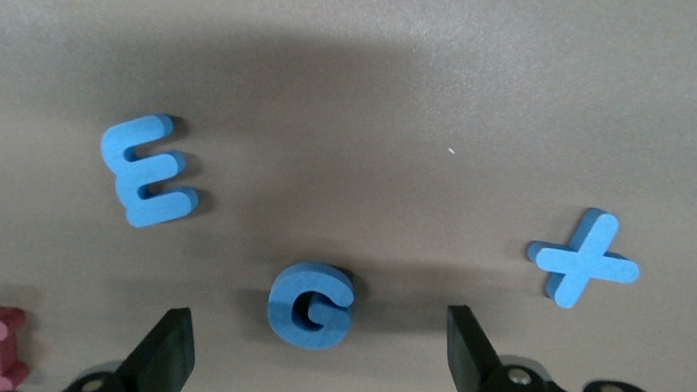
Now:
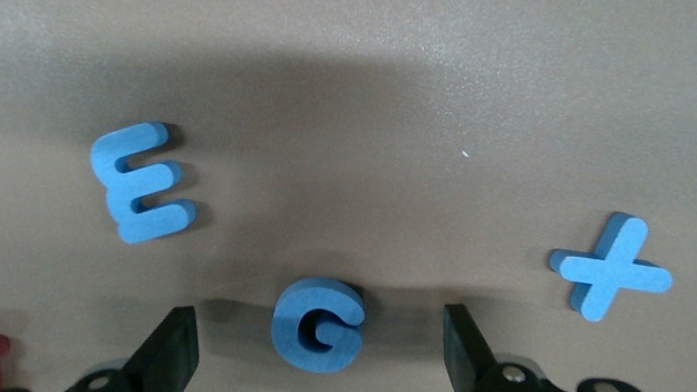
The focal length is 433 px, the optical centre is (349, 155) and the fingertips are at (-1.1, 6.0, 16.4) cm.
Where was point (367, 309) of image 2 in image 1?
[356, 292]
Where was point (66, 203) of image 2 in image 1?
[77, 188]
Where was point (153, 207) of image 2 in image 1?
[158, 194]
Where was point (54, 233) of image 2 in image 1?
[65, 216]
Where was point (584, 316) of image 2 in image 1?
[557, 303]
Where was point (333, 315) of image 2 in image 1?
[324, 297]
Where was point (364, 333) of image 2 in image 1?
[353, 313]
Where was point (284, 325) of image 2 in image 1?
[279, 305]
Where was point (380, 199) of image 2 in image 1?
[371, 190]
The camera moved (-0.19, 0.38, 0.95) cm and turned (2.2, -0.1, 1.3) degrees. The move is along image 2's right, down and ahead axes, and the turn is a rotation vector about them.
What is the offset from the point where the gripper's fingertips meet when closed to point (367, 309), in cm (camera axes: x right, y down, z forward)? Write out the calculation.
Same point in image 1: (356, 292)
Lens distortion: small
With the camera's turn undone = (356, 292) rotated by (-2.2, 0.1, -1.3) degrees = (360, 310)
Parallax in x = 360 - 367 = -7 px, too small to triangulate
Depth: about 15.1 cm
Right of the camera = (x - centre x) * depth / focal length = (367 - 349) * 15.1 / 433 = 0.6 cm
Down from the camera = (y - centre y) * depth / focal length = (309 - 155) * 15.1 / 433 = 5.4 cm
Offset = (right, down, depth) - fingertips = (0.6, 5.4, 15.1) - (-1.1, 6.0, 16.4) = (1.7, -0.6, -1.3) cm
Between the fingers? yes
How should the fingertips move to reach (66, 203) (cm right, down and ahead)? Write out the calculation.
Same point in image 1: (77, 188)
Lens distortion: small
With the camera's turn undone = (77, 188) rotated by (-2.2, 0.1, -1.3) degrees = (78, 211)
Parallax in x = 78 - 66 = 12 px
Pixels from centre = 78 - 349 = -271 px
Depth = (focal length * move right - pixels from centre * move ahead) / parallax = (433 * (-0.19) - (-271) * 0.95) / 12 = (-82.27 - (-257.45)) / 12 = 175.18 / 12 = 14.6 cm
Right of the camera: about -9.7 cm
Down from the camera: about 1.6 cm
Offset = (right, down, depth) - fingertips = (-9.7, 1.6, 14.6) - (-1.1, 6.0, 16.4) = (-8.6, -4.4, -1.8) cm
Between the fingers? no
